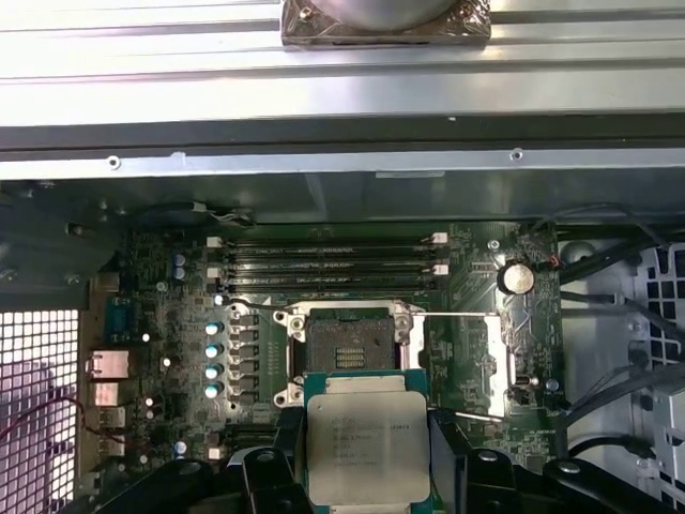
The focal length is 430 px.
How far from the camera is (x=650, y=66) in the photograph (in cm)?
31.3

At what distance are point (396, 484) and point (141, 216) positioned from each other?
7.79 inches

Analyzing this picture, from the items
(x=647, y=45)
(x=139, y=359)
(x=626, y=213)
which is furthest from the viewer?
(x=647, y=45)

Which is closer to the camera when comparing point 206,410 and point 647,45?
point 206,410

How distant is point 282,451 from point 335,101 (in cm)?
25.5

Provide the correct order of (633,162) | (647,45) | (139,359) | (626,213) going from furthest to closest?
(647,45) → (139,359) → (626,213) → (633,162)

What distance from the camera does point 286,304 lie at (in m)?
0.288

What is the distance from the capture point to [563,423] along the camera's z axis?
0.853ft

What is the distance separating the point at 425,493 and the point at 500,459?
0.048 meters

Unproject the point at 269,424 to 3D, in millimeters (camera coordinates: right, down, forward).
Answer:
(-47, 108, 282)

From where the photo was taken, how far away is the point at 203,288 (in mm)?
291

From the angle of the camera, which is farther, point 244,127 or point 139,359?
point 139,359

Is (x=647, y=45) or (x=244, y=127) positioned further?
(x=647, y=45)

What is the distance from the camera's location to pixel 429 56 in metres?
0.319

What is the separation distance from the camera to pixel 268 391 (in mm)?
284

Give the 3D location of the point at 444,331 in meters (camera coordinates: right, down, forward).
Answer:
(0.070, 0.047, 0.286)

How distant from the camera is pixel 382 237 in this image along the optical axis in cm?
29.0

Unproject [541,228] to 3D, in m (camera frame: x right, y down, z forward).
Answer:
(0.137, -0.023, 0.288)

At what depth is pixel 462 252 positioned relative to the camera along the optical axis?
0.949 feet

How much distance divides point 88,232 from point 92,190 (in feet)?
0.096

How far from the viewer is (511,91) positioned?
31.5 centimetres

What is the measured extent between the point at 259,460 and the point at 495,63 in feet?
1.050

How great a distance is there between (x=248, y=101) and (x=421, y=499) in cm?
26.7
